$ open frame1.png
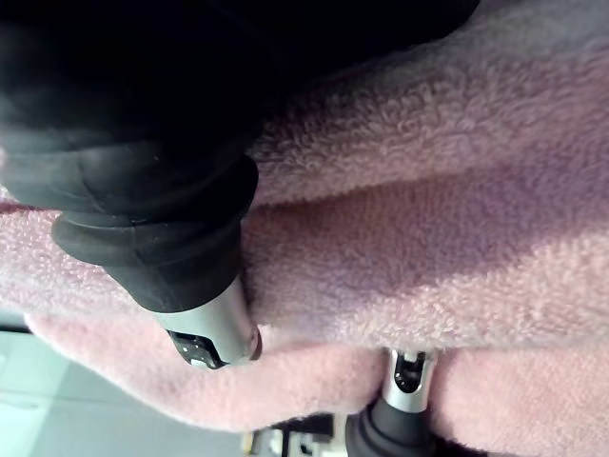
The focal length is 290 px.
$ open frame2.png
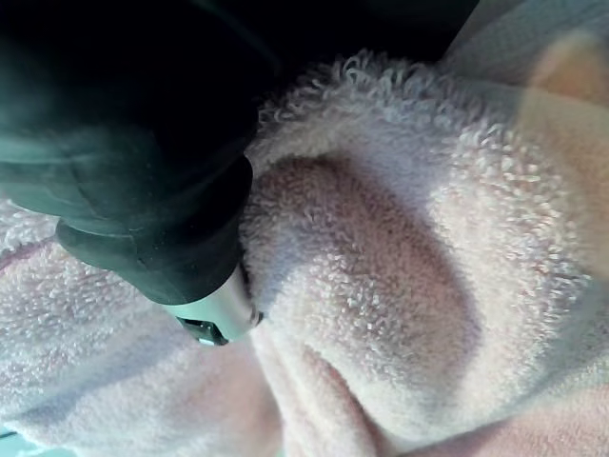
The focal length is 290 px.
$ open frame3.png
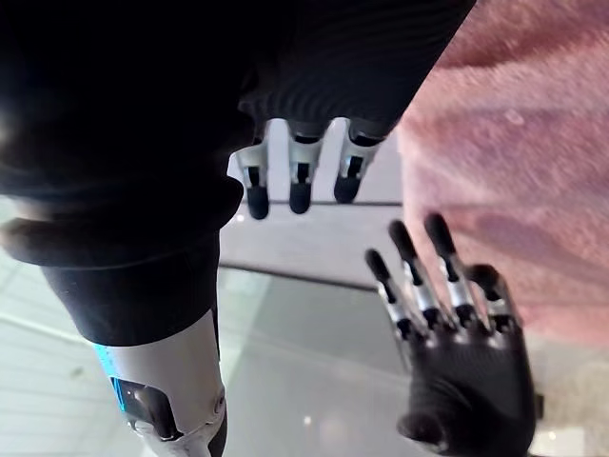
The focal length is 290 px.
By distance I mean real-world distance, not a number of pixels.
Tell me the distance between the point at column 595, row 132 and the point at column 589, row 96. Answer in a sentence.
As the crow flies, the point at column 595, row 132 to the point at column 589, row 96 is 2.9 centimeters.

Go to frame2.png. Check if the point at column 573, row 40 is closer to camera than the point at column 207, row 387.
yes

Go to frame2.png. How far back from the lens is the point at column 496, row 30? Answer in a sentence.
The point at column 496, row 30 has a depth from the camera of 8.2 centimeters.

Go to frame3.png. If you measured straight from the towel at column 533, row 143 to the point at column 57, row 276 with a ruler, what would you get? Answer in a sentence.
The 3D distance between the towel at column 533, row 143 and the point at column 57, row 276 comes to 26.1 centimeters.

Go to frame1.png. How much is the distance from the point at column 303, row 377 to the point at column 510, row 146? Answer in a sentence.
From the point at column 303, row 377 to the point at column 510, row 146 it is 12.4 centimeters.

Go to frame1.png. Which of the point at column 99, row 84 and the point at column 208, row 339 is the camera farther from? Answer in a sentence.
Measured from the camera, the farther of the point at column 99, row 84 and the point at column 208, row 339 is the point at column 208, row 339.

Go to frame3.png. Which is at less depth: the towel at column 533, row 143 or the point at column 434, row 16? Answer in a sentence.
Between the towel at column 533, row 143 and the point at column 434, row 16, the one more in the foreground is the point at column 434, row 16.

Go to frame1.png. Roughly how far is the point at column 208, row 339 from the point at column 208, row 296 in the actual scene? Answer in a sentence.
Taking depth into account, the point at column 208, row 339 and the point at column 208, row 296 are 1.8 centimeters apart.

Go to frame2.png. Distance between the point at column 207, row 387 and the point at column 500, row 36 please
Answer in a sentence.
The distance separating the point at column 207, row 387 and the point at column 500, row 36 is roughly 17.5 centimeters.

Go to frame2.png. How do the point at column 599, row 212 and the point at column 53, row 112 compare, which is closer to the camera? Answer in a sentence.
For the point at column 599, row 212 versus the point at column 53, row 112, closer to the camera is the point at column 53, row 112.

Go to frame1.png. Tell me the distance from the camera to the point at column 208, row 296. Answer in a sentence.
The distance from the camera to the point at column 208, row 296 is 7.2 centimeters.

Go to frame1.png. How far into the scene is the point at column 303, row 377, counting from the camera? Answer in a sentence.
From the lens, the point at column 303, row 377 is about 13.9 centimeters away.

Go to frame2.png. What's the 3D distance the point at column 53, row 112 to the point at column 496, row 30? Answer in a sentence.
The direct distance between the point at column 53, row 112 and the point at column 496, row 30 works out to 11.2 centimeters.

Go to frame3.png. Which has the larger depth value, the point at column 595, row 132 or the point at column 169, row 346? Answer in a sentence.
Of the two, the point at column 595, row 132 and the point at column 169, row 346, the farther is the point at column 595, row 132.

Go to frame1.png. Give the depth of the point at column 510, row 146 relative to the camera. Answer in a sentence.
The estimated depth of the point at column 510, row 146 from the camera is 6.8 centimeters.

